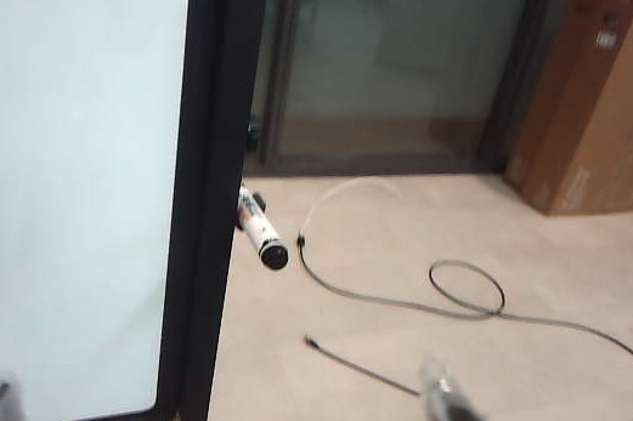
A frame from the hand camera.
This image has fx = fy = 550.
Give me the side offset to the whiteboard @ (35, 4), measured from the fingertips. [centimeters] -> 10.4 cm to the left
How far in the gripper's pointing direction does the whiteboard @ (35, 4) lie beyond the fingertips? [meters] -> 0.195 m
